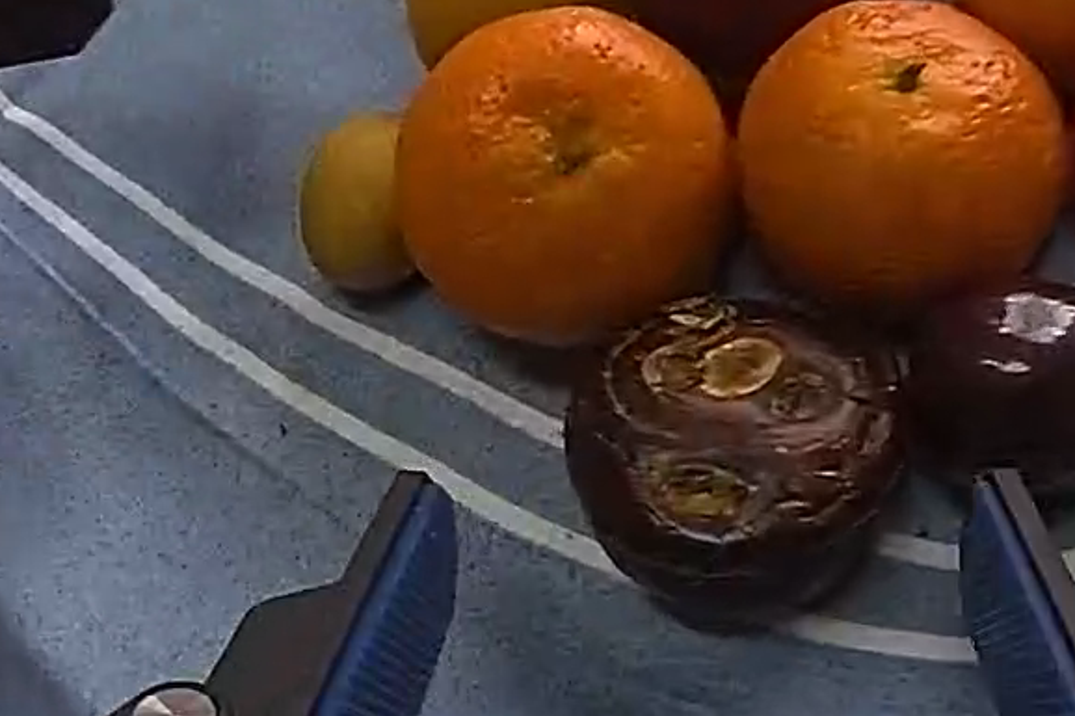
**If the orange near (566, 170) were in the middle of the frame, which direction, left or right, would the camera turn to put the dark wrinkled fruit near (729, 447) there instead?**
right

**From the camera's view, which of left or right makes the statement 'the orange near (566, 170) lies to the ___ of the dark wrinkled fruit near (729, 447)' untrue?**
right

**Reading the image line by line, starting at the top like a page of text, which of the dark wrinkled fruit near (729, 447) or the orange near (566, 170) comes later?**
the dark wrinkled fruit

